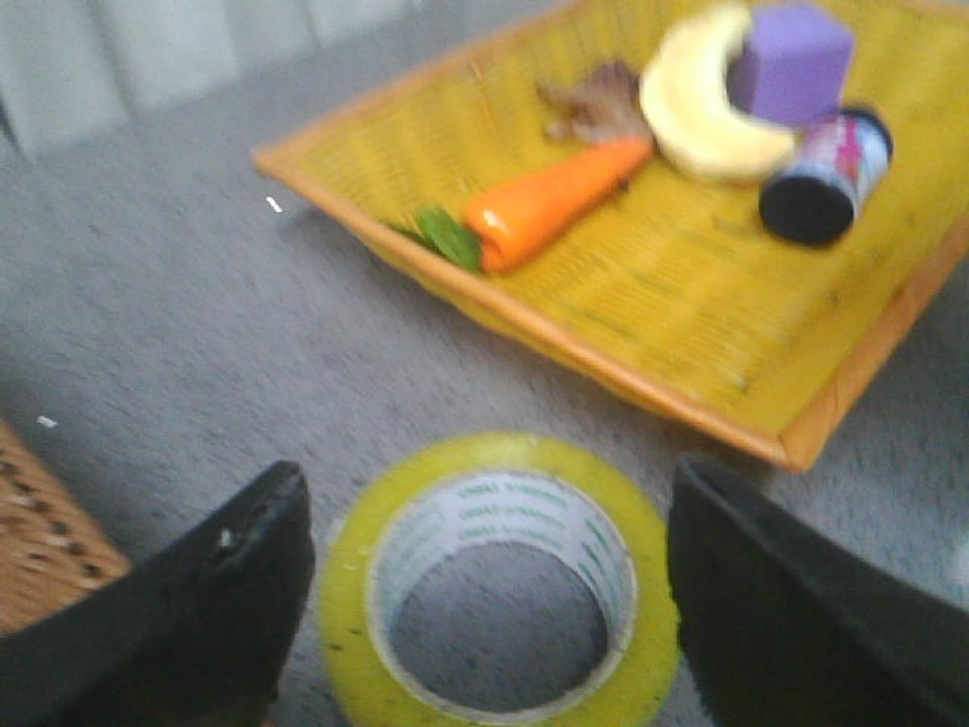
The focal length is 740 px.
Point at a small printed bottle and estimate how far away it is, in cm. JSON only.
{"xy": [812, 200], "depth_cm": 39.4}
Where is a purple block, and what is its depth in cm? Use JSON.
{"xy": [789, 74], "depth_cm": 45.5}
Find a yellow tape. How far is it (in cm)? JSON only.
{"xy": [547, 496], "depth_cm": 26.0}
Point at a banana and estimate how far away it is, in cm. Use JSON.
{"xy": [707, 137], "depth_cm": 43.8}
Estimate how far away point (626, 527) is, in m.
0.239
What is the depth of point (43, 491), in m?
0.236
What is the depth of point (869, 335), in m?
0.293
